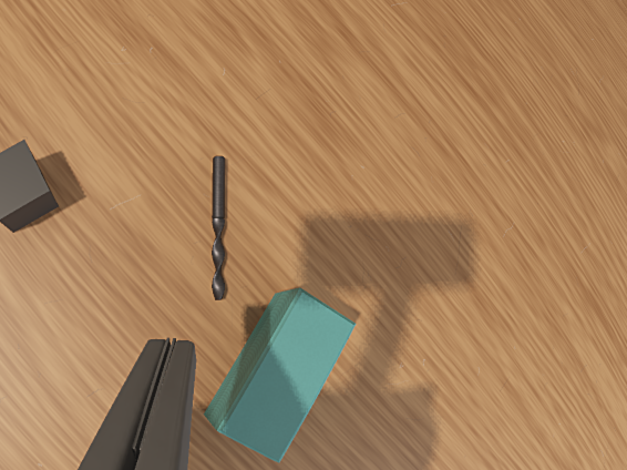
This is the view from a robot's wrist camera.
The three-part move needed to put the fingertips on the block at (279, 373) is 24 mm right, 39 mm down and 36 mm forward.
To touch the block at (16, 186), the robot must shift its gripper 68 mm left, 19 mm up and 56 mm forward.
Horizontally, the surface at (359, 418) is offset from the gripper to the right.
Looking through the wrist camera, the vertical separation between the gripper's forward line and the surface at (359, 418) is 86 mm down.
